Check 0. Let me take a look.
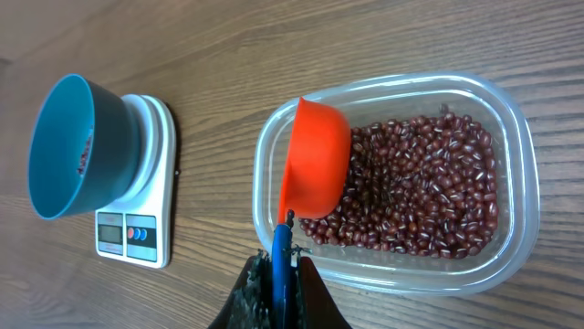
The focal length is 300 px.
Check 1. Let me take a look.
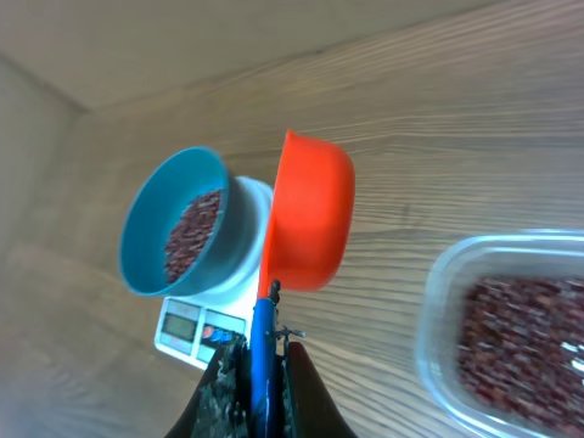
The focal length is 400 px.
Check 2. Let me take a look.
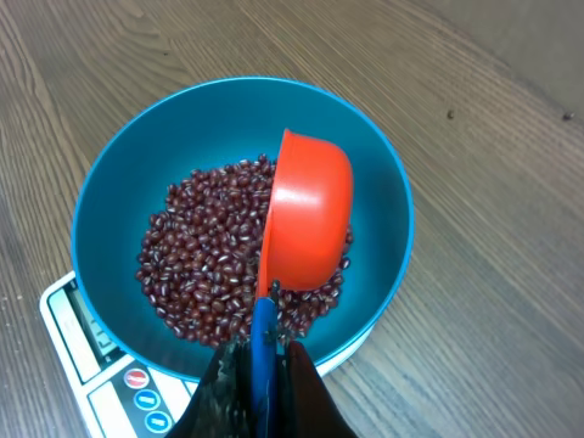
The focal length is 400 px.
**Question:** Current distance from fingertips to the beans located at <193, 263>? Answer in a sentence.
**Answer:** The distance separating the beans located at <193, 263> from the fingertips is 142 mm.

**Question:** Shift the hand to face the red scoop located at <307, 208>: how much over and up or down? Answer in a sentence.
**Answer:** To face the red scoop located at <307, 208> head-on, the hand should translate 11 mm to the right and 20 mm up.

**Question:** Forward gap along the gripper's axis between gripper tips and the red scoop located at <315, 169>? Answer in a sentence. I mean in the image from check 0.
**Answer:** In the gripper's forward direction, the gap from the tips to the red scoop located at <315, 169> measures 52 mm.

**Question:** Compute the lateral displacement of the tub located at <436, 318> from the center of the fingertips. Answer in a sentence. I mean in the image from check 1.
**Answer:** The left-right offset of the tub located at <436, 318> with respect to the end effector is 102 mm to the right.

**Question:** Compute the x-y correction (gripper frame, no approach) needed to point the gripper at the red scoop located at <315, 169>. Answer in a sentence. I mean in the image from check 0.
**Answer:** Lining up the fingers on the red scoop located at <315, 169> means moving them 12 mm to the right and 11 mm up.

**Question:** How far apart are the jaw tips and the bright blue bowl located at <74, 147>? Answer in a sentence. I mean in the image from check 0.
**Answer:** The bright blue bowl located at <74, 147> lies roughly 437 mm from the fingertips.

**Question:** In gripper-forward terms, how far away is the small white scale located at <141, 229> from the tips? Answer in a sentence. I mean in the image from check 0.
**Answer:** Projected onto the approach axis, the distance from the fingertips to the small white scale located at <141, 229> comes to 225 mm.

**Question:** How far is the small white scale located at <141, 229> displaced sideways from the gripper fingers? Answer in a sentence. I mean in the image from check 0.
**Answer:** I need to move sideways to line up with the small white scale located at <141, 229>, and the move is 185 mm to the left.

